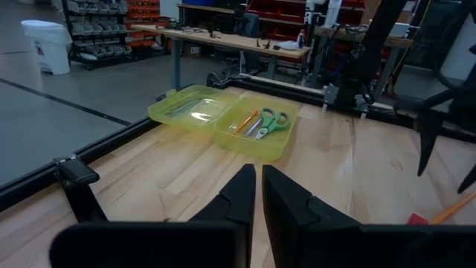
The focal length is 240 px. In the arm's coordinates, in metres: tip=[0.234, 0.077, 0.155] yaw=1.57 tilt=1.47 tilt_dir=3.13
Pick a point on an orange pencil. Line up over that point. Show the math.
Orange pencil: pixel (457, 207)
Spot straight below the gripper: below the picture
Offset right in the picture ≈ 0.352 m
Offset up in the picture ≈ 0.199 m
Picture right, in the arm's axes = (cos(yaw), sin(yaw)) = (cos(1.57), sin(1.57)) = (0.001, 1.000)
Picture up, in the arm's axes = (-sin(yaw), cos(yaw)) = (-1.000, 0.001)
Move = offset right × picture right + offset up × picture up = 0.352 × (0.001, 1.000) + 0.199 × (-1.000, 0.001) = (-0.199, 0.352) m
Target = tip + move = (0.234, 0.077) + (-0.199, 0.352) = (0.035, 0.429) m
Distance to move = √((-0.199)² + 0.352²) = 0.404 m
Lined up to begin with (within 0.02 m)? 0.404 ≥ 0.02, so no
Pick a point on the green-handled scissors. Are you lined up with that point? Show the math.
Green-handled scissors: pixel (271, 125)
Spot straight below the gripper: below the picture
Offset right in the picture ≈ 0.077 m
Offset up in the picture ≈ 0.399 m
Picture right, in the arm's axes = (cos(yaw), sin(yaw)) = (cos(1.57), sin(1.57)) = (0.001, 1.000)
Picture up, in the arm's axes = (-sin(yaw), cos(yaw)) = (-1.000, 0.001)
Move = offset right × picture right + offset up × picture up = 0.077 × (0.001, 1.000) + 0.399 × (-1.000, 0.001) = (-0.399, 0.077) m
Target = tip + move = (0.234, 0.077) + (-0.399, 0.077) = (-0.165, 0.154) m
Distance to move = √((-0.399)² + 0.077²) = 0.406 m
Lined up (within 0.02 m)? 0.406 ≥ 0.02, so no
